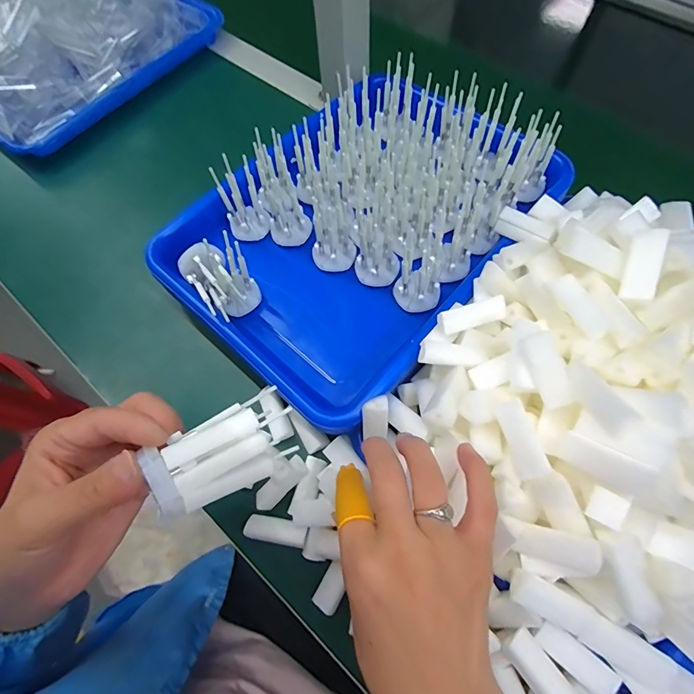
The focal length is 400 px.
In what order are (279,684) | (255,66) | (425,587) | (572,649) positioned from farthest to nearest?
1. (255,66)
2. (279,684)
3. (572,649)
4. (425,587)

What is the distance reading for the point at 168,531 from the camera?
87.1cm

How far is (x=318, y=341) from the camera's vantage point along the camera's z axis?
339 mm

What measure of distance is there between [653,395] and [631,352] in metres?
0.034

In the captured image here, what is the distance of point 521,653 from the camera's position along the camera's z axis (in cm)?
23.8

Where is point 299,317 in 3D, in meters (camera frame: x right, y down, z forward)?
(-0.041, -0.026, 0.351)

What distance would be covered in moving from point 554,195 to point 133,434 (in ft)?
1.252

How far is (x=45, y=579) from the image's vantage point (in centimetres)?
20.4

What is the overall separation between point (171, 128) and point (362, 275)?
0.394m

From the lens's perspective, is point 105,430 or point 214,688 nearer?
point 105,430

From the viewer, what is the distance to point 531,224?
0.319 m

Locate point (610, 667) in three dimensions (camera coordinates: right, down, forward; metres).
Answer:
(0.153, 0.186, 0.232)

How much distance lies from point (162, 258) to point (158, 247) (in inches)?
0.45

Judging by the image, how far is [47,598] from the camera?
8.21 inches

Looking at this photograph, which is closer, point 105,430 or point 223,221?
point 105,430

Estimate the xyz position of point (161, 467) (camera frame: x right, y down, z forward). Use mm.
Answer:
(-84, 54, 180)

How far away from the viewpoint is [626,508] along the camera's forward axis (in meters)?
0.217

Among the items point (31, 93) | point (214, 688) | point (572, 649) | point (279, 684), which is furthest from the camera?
point (31, 93)

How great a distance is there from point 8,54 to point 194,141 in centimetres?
22.0

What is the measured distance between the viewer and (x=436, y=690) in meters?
0.179

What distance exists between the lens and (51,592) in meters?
0.208

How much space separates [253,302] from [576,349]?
24.7cm

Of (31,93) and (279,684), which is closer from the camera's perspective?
(279,684)
